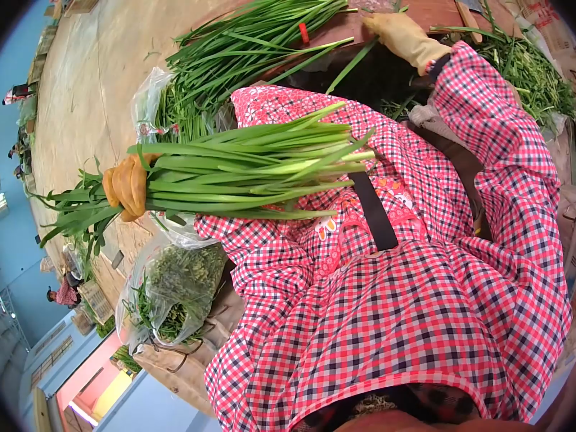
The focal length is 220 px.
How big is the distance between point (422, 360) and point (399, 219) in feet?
0.735

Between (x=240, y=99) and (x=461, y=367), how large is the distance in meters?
0.478

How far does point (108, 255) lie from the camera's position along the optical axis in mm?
1774

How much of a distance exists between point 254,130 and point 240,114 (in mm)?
193

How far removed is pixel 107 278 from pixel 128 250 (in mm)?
1160

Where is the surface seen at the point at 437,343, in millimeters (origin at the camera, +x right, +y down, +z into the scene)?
(90, 77, 94)

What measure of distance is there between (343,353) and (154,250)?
851 mm

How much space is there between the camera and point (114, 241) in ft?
5.162

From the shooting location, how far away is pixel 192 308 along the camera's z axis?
0.705 metres

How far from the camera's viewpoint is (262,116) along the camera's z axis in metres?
0.366

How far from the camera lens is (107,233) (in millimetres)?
1592

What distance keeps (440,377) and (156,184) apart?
0.297m

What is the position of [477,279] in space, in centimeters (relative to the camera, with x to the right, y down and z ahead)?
(17.3, 5.7, 13.9)

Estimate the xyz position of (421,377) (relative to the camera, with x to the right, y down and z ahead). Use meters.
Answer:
(0.073, 0.088, 0.080)

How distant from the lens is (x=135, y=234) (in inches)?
54.05

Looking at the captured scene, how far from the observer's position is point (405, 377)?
0.086 meters

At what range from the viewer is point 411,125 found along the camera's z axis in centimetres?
53.1

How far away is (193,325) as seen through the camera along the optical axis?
2.204ft
